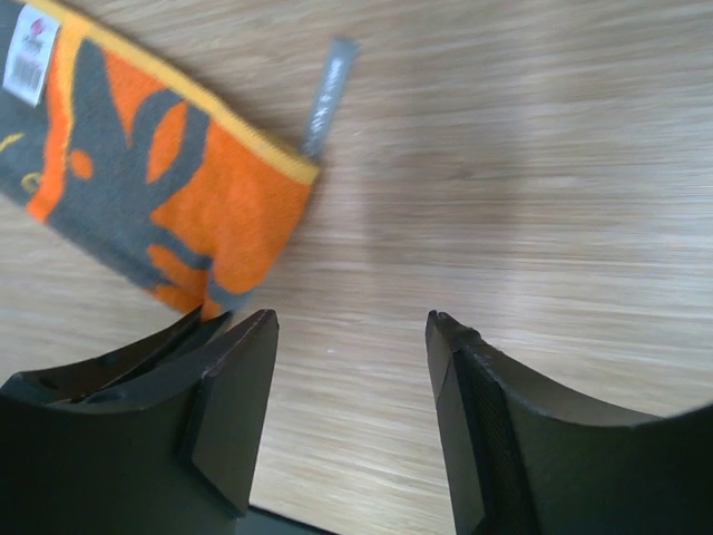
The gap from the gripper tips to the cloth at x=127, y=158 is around 7.0 inches.
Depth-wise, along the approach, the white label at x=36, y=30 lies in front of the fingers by 6.9 inches.
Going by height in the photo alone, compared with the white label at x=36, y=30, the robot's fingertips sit lower.
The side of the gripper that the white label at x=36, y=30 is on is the left.
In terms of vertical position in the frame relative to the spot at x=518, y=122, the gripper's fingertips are further down.
